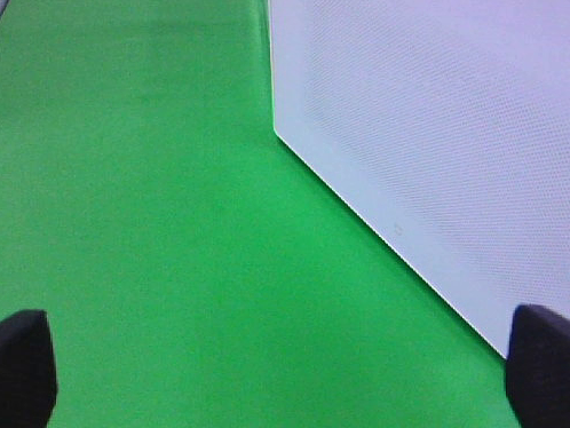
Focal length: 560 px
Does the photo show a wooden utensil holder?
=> No.
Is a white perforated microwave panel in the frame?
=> Yes.
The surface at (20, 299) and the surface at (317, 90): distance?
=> 27.7cm.
